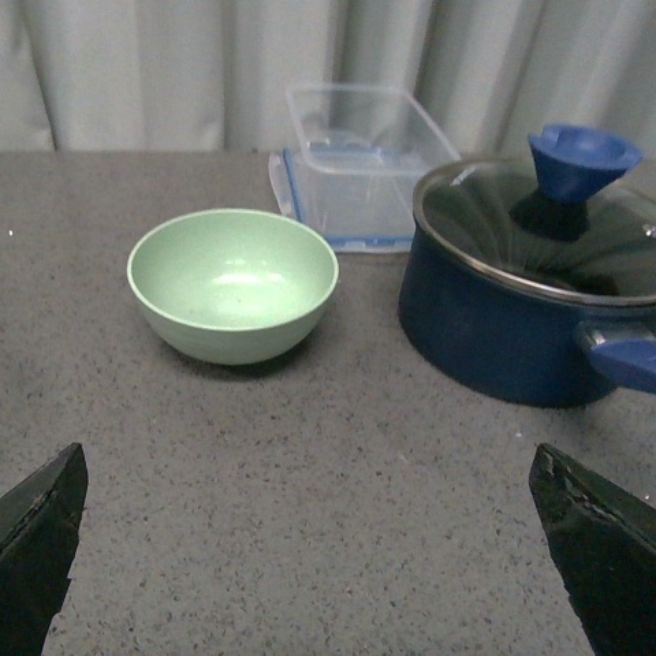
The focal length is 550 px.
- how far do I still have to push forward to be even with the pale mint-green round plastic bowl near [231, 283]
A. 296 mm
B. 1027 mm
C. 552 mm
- A
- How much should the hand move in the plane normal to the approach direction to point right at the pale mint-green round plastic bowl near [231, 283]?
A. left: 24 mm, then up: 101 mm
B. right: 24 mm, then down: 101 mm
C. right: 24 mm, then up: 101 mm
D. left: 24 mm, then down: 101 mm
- D
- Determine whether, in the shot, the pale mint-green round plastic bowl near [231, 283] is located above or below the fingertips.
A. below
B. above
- B
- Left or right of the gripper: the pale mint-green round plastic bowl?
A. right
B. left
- B
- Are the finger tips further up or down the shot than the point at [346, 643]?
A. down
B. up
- B
